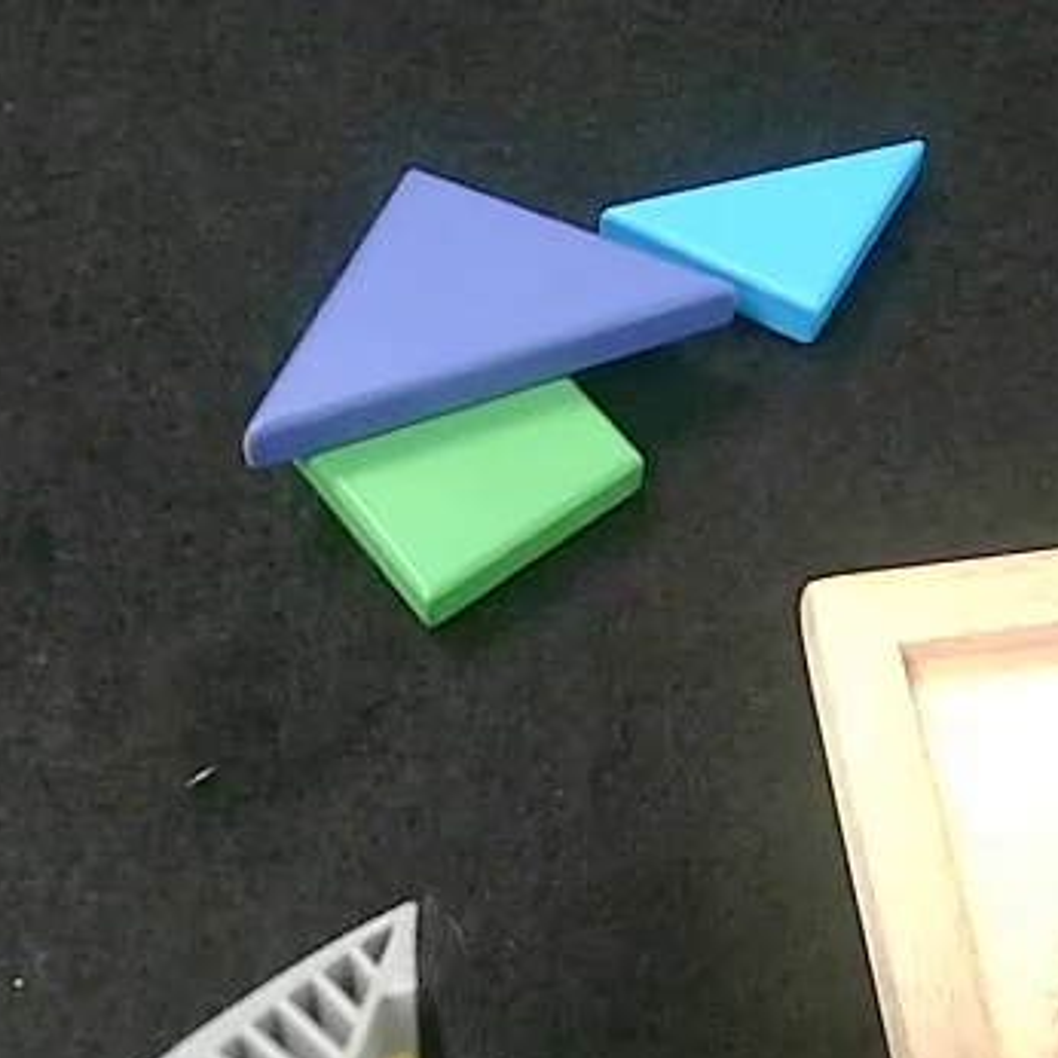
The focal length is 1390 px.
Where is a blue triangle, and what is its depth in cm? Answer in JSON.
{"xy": [781, 230], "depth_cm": 18.8}
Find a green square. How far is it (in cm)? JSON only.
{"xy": [478, 496], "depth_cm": 17.6}
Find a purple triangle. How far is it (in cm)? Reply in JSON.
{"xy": [478, 307], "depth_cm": 17.5}
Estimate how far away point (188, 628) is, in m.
0.18
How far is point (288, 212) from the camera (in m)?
0.20
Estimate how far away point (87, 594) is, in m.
0.18
